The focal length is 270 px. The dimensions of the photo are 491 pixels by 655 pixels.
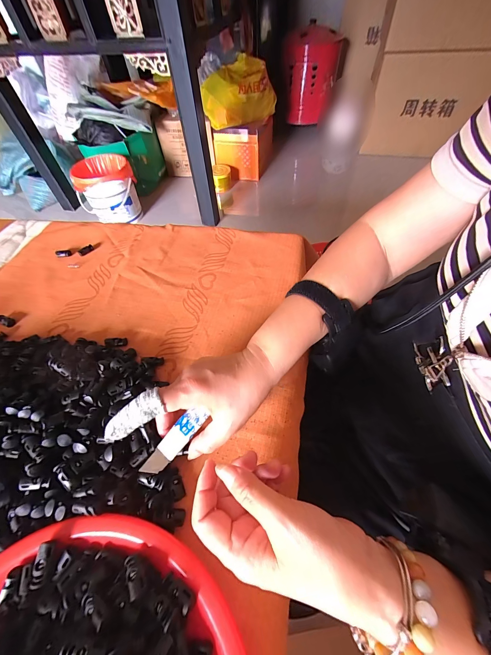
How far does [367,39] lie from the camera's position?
5.702 feet

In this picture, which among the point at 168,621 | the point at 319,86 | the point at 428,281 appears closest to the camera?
the point at 168,621

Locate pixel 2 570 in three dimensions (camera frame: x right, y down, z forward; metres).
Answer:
(-0.195, 0.195, 0.212)

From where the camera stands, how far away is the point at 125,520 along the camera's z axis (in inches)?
8.75

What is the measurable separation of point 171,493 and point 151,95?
5.593 feet

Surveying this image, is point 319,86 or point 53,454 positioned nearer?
point 53,454

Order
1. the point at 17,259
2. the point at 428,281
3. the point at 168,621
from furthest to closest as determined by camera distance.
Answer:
the point at 17,259
the point at 428,281
the point at 168,621

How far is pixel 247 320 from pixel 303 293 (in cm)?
11.1

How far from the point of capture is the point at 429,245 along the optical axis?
0.272 m

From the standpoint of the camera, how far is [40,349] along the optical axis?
1.133 feet

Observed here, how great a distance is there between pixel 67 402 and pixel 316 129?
7.657ft

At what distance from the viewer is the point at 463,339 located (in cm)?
19.2

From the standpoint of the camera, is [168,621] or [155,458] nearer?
[168,621]

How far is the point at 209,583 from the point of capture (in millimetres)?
197

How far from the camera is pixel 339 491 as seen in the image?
300 mm

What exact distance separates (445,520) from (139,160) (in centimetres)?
185.5

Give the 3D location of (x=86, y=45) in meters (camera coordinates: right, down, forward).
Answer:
(-0.525, -0.928, 0.874)

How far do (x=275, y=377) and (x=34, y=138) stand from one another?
5.537 feet

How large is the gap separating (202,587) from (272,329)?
8.33 inches

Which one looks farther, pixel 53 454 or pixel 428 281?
pixel 428 281

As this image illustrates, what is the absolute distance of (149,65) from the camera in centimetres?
92.5

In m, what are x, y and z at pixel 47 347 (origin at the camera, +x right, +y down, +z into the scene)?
(-0.258, 0.026, 0.346)

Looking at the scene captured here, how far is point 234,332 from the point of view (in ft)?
1.179
